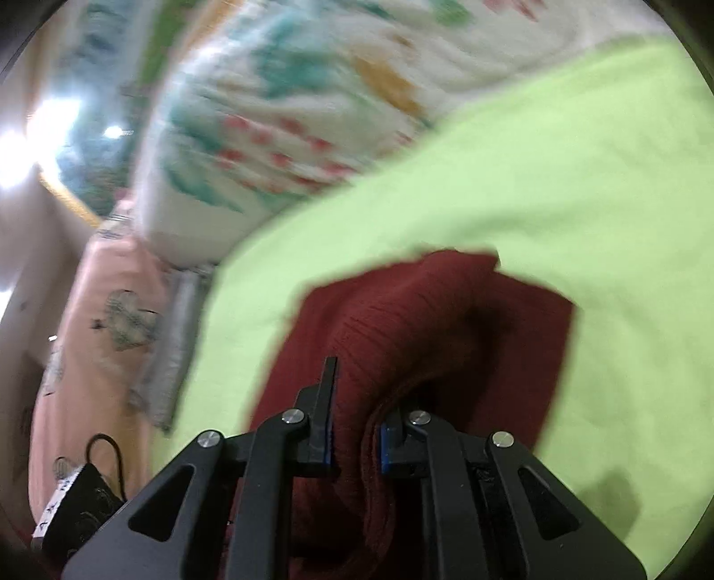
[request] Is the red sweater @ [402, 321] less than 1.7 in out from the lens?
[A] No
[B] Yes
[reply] A
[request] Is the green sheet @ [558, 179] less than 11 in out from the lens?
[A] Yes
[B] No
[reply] A
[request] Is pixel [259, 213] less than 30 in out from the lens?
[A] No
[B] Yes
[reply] B
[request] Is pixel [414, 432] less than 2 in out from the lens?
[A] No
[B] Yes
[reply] A
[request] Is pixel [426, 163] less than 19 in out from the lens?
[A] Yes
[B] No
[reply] A
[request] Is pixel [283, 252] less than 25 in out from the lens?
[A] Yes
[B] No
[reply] A
